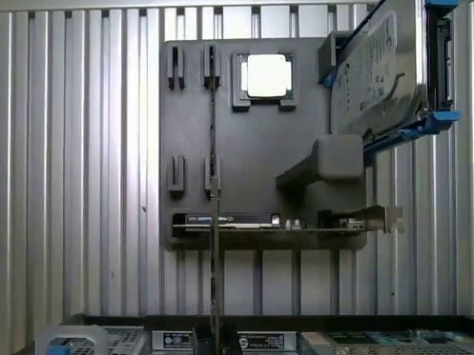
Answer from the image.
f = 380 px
20 mm wide hole, the square silver processor pass or not
Return a boolean.
False
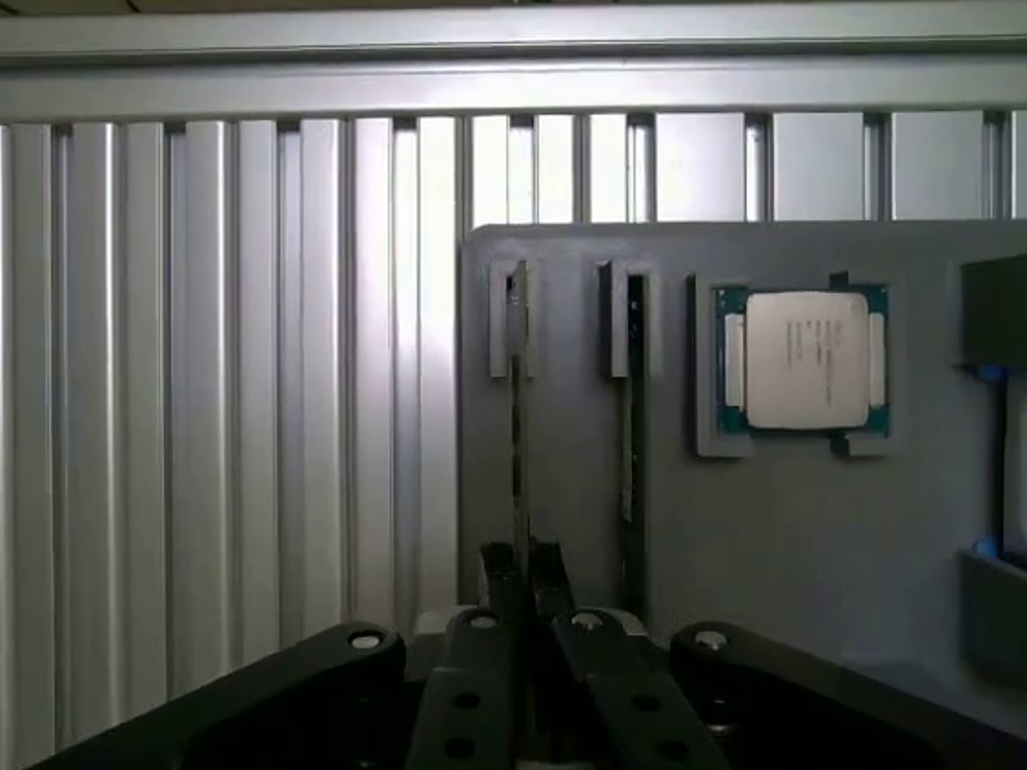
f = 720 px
88 mm wide hole, the square silver processor chip pass or not
Return a boolean.
True
